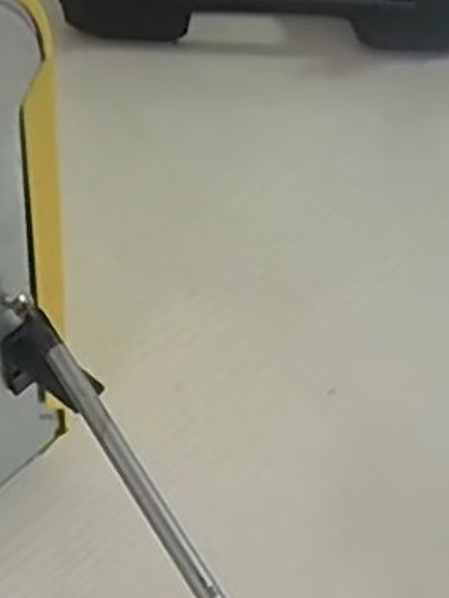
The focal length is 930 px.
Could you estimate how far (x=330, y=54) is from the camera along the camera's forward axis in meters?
0.468

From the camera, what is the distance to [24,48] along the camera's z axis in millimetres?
175

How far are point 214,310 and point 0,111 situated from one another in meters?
0.173

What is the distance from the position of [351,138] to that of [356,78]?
0.097ft

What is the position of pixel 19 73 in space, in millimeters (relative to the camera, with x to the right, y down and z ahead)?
(-40, -43, 179)

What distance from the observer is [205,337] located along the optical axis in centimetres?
33.5

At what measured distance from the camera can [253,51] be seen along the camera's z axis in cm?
46.6

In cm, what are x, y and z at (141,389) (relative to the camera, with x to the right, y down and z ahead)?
(-3.0, 3.2, 32.7)

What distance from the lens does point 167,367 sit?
1.085 ft

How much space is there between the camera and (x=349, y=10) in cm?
45.9

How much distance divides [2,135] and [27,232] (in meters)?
0.030

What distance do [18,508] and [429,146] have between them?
298mm

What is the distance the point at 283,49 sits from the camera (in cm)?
46.7

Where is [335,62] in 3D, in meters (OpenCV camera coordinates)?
(0.054, -0.116, 0.467)

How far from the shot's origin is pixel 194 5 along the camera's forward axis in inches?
18.12

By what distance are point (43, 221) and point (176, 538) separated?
0.077 meters

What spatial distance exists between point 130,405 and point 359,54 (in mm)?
235

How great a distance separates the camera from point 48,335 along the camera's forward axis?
8.11 inches
